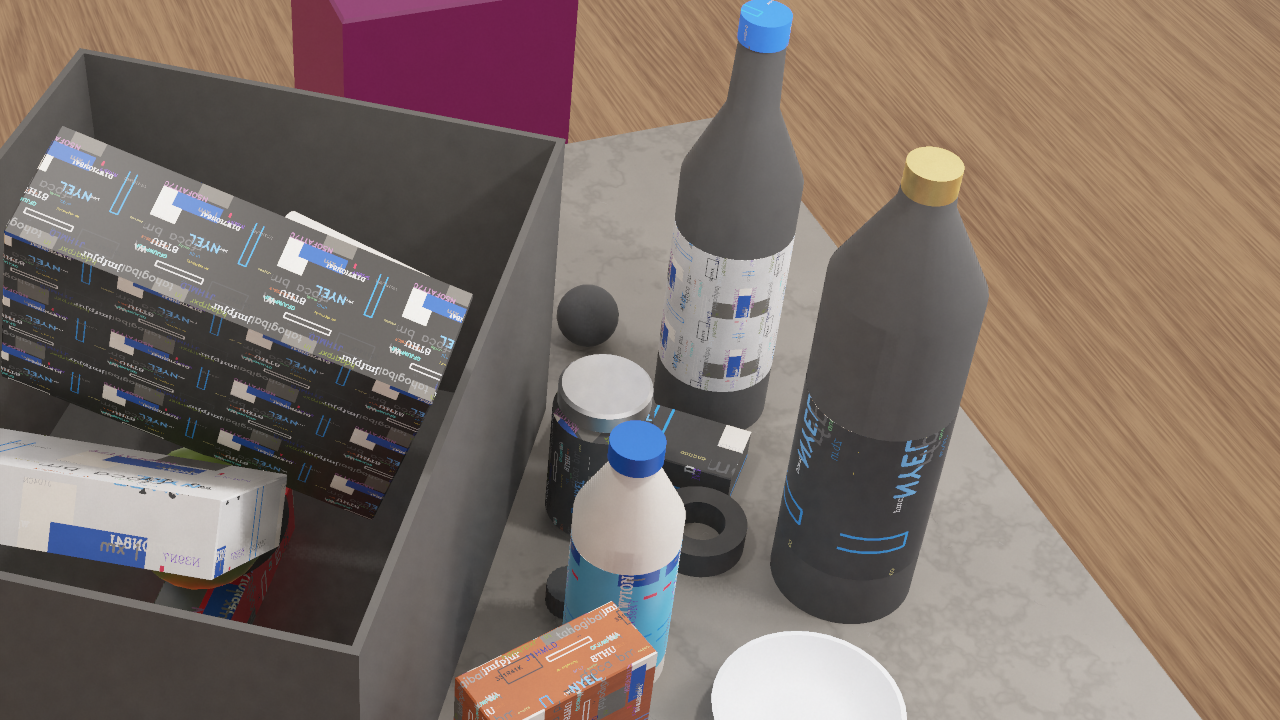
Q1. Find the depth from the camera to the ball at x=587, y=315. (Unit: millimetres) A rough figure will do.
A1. 1282

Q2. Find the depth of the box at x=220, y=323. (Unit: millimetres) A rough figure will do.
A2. 874

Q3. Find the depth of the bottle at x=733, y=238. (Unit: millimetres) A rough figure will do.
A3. 1146

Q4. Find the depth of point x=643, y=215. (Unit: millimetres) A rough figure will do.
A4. 1427

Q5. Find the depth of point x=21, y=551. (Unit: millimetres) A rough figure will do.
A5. 1128

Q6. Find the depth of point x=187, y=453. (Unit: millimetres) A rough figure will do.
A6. 1008

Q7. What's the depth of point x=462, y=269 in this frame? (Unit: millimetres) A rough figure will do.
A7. 1190

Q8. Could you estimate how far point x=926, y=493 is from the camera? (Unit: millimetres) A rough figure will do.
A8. 1088

